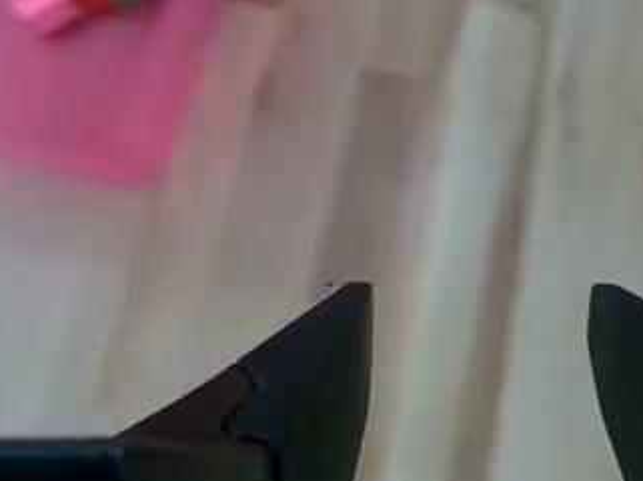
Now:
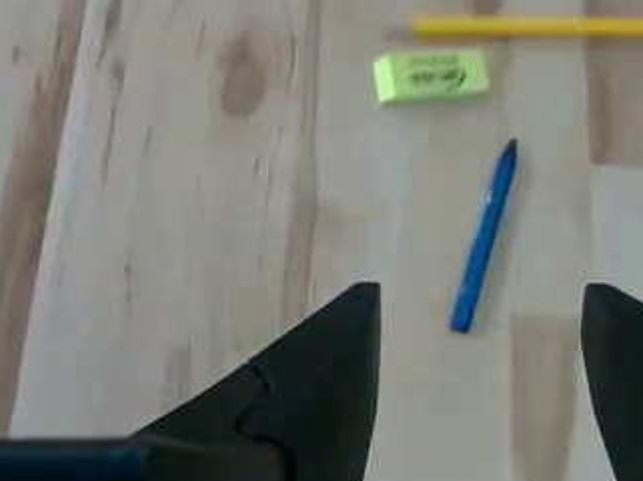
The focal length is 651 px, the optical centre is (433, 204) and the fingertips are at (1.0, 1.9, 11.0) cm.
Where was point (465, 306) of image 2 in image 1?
out of view
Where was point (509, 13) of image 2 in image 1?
out of view
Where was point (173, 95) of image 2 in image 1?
[614, 159]
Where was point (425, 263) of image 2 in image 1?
out of view
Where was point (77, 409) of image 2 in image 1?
[548, 412]
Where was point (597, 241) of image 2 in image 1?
out of view
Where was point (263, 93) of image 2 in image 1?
out of view
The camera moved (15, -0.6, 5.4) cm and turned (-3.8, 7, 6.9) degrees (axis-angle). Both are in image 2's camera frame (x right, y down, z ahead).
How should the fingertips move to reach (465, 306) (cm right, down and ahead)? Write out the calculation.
Same point in image 1: out of view, so can't triangulate
Depth by eye ≈ 26.5 cm
Right of the camera = (x − centre x) × depth ÷ focal length = (465 − 433) × 26.5 ÷ 651 = 1.3 cm
Down from the camera = (y − centre y) × depth ÷ focal length = (306 − 204) × 26.5 ÷ 651 = 4.2 cm
From the fingertips = (right, down, depth) − fingertips = (1.3, 4.2, 26.5) − (1.0, 1.9, 11.0) = (0.3, 2.3, 15.5) cm
Would the fingertips close on that exact spot? no
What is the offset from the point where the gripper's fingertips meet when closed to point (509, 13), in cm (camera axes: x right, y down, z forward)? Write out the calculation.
Same point in image 1: out of view, so can't triangulate
Depth by eye ≈ 30.8 cm
Right of the camera = (x − centre x) × depth ÷ focal length = (509 − 433) × 30.8 ÷ 651 = 3.6 cm
Down from the camera = (y − centre y) × depth ÷ focal length = (13 − 204) × 30.8 ÷ 651 = -9.0 cm
From the fingertips = (right, down, depth) − fingertips = (3.6, -9.0, 30.8) − (1.0, 1.9, 11.0) = (2.6, -10.9, 19.8) cm
Would the fingertips close on that exact spot? no
